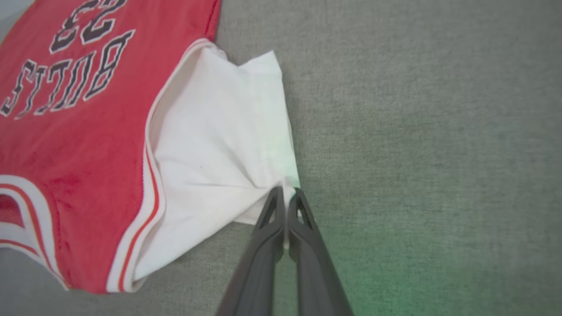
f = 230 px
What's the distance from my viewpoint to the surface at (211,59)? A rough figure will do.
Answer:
151 millimetres
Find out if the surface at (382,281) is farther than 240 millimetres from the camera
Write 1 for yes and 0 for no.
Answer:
0
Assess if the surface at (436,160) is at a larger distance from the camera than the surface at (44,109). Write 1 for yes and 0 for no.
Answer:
0
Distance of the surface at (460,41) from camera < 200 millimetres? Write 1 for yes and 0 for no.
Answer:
1
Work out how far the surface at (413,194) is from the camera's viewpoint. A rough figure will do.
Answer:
108 millimetres
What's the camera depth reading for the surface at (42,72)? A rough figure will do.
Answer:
222 millimetres
